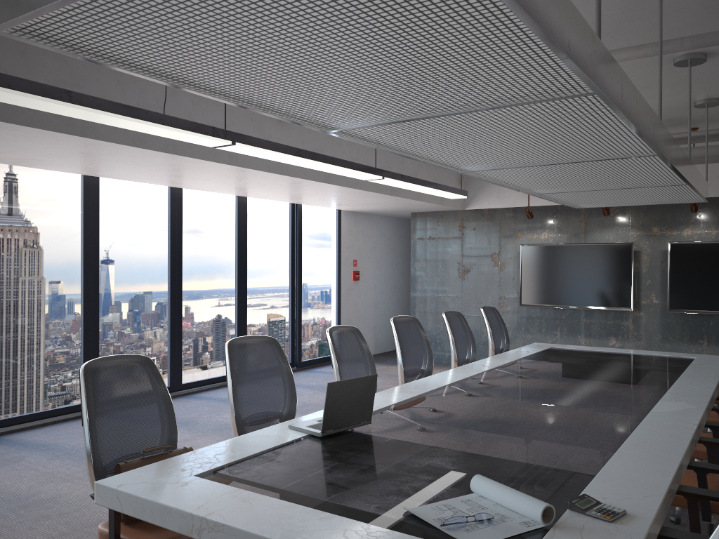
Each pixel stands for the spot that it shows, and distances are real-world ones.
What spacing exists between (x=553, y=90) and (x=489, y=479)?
1.54m

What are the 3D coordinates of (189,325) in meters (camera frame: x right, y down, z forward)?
(-2.15, 0.72, 7.89)

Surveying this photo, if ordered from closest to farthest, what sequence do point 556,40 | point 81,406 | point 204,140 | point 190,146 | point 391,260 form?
point 556,40 < point 81,406 < point 204,140 < point 190,146 < point 391,260

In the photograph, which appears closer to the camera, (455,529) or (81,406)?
(455,529)

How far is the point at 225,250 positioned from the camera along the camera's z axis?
8.40 metres

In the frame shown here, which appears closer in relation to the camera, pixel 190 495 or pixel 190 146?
pixel 190 495

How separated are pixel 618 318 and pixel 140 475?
308 inches

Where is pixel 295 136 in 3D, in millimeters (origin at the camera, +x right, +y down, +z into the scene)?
(-676, -1400, 6552)

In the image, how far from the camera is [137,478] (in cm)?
249

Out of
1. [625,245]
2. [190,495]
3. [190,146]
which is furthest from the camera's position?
[625,245]

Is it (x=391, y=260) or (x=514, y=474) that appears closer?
(x=514, y=474)

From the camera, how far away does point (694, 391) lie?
4.28 m

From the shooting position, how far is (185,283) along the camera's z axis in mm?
7822

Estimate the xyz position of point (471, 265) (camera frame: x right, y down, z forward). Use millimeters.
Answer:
(1818, -63, 10111)

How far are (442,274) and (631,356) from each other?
461cm

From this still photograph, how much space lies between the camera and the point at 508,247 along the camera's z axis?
976 centimetres

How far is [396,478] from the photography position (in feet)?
8.27

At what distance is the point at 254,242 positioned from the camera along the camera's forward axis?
8.87 metres

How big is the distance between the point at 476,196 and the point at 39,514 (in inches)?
305

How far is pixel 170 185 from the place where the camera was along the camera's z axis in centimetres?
725

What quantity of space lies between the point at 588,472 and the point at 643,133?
69.0 inches

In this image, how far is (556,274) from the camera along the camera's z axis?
30.3 feet

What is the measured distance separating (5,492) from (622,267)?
772 centimetres
